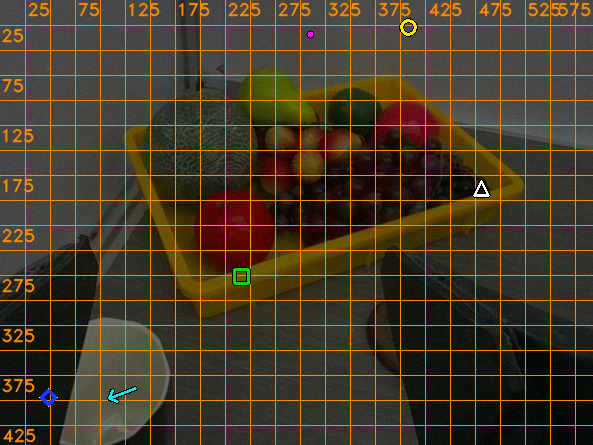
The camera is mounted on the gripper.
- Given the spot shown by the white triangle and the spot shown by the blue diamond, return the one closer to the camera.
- the spot shown by the blue diamond
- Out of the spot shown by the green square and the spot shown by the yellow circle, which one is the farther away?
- the spot shown by the yellow circle
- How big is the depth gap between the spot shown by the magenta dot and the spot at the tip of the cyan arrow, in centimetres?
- 33.8 cm
